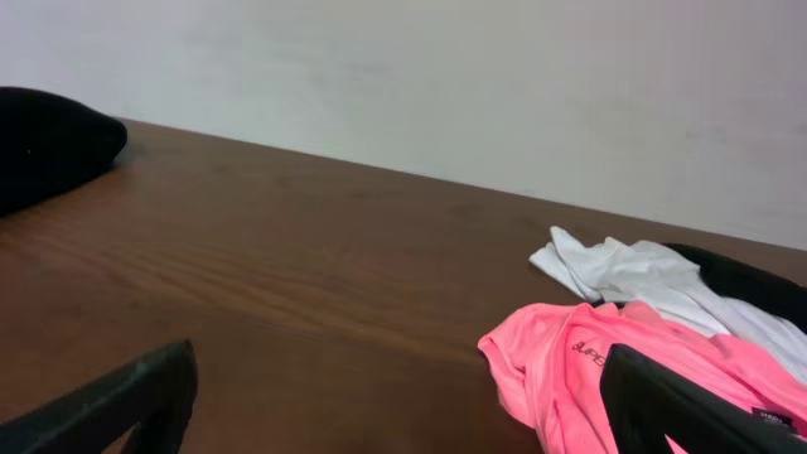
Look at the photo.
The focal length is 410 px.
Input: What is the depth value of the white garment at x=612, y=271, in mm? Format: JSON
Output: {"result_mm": 420}
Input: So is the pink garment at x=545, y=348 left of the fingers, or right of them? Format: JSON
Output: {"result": "right"}
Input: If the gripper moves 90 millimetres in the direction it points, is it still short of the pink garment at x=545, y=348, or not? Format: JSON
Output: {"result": true}
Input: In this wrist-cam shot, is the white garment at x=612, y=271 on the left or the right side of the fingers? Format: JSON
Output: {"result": "right"}
